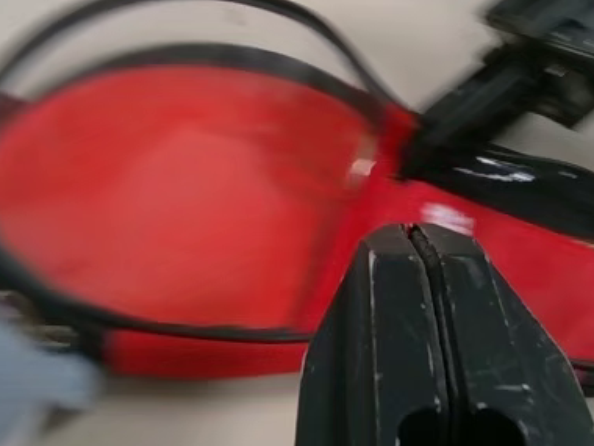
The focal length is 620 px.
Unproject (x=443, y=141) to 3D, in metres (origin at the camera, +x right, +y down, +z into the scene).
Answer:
(0.062, -0.035, 0.257)

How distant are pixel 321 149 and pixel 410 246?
7.18 inches

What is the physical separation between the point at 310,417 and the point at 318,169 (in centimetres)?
18.9

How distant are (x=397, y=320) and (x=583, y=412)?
0.021 meters

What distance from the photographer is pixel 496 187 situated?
0.262 meters

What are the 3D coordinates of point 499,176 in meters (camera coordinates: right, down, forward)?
(0.090, -0.021, 0.265)

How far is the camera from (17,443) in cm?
17.0

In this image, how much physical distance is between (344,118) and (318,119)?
0.013 m

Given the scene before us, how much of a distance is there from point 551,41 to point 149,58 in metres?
0.168

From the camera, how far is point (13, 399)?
0.165 meters

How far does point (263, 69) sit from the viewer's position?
0.960ft

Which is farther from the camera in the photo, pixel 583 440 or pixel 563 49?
pixel 563 49

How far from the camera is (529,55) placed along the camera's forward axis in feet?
0.779

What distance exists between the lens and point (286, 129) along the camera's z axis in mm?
264

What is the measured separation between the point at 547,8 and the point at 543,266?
99 mm

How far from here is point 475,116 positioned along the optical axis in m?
0.251

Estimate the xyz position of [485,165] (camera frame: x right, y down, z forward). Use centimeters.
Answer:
(8.4, -2.6, 26.8)

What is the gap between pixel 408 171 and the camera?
261mm

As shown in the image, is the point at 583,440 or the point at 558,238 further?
the point at 558,238

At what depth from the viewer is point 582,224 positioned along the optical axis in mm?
250
